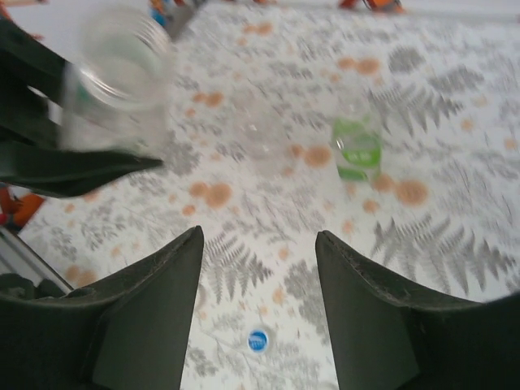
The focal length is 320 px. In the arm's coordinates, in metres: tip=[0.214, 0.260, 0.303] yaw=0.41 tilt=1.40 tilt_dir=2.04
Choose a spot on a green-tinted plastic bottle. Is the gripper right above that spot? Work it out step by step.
Green-tinted plastic bottle: at (356, 151)
Going straight down, the gripper lands at: (337, 322)
Gap right in the image: about 0.053 m
Gap up in the image: about 0.173 m
Image right, in the arm's axes = (cos(yaw), sin(yaw)) = (cos(0.41), sin(0.41)) = (0.917, 0.399)
Image up, in the arm's axes = (-sin(yaw), cos(yaw)) = (-0.399, 0.917)
Move = gap right * image right + gap up * image up = 0.053 * (0.917, 0.399) + 0.173 * (-0.399, 0.917) = (-0.020, 0.180) m
Goal = tip + move = (0.214, 0.260) + (-0.020, 0.180) = (0.194, 0.440) m
Distance to move = sqrt((-0.020)^2 + 0.180^2) = 0.181 m
Lined up (within 0.02 m)? 0.181 >= 0.02, so no
